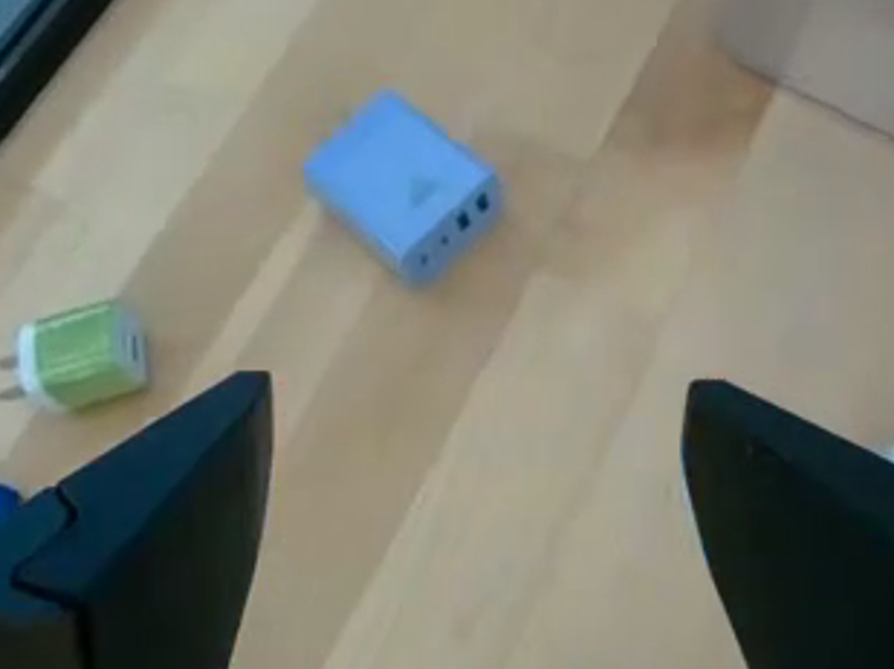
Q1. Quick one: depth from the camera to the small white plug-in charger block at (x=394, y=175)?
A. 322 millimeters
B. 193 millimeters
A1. A. 322 millimeters

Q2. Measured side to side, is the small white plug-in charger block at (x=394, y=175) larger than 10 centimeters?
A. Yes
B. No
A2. B. No

